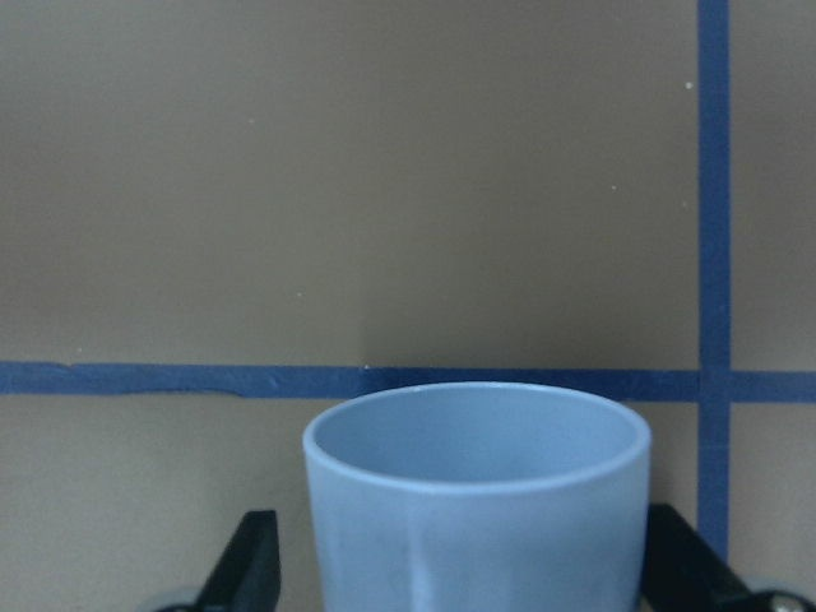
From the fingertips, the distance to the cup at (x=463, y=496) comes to 55 millimetres.
